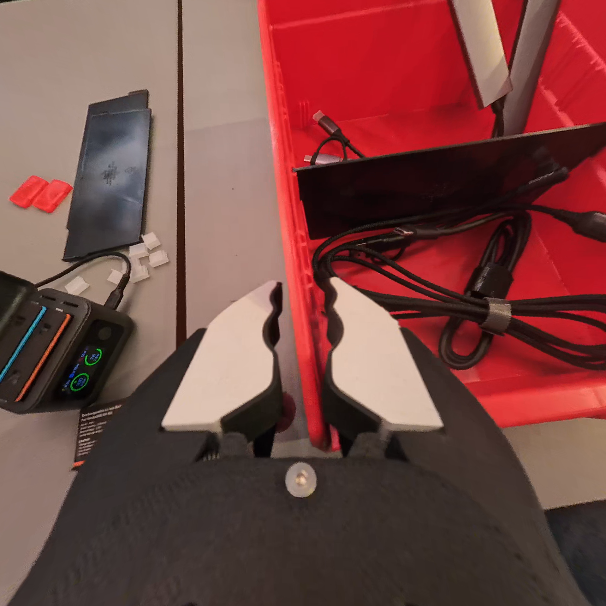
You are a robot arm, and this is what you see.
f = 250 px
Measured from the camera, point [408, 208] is 19 centimeters away.
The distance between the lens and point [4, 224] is 26 centimeters.
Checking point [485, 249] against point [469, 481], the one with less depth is point [469, 481].
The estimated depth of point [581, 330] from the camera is 18 centimeters.
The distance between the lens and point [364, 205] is 18 centimeters.
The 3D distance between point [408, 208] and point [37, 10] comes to 64 centimeters.
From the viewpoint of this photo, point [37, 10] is 39 centimeters away.
